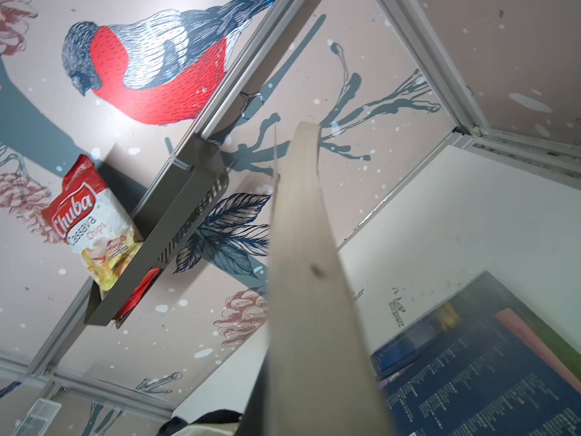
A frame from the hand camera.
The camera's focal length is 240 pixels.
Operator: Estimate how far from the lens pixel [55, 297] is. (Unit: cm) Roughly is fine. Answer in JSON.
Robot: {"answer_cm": 64}
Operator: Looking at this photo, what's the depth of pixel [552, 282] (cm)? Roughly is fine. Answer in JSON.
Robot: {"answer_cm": 29}
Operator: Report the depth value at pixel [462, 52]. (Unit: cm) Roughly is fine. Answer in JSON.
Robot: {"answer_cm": 42}
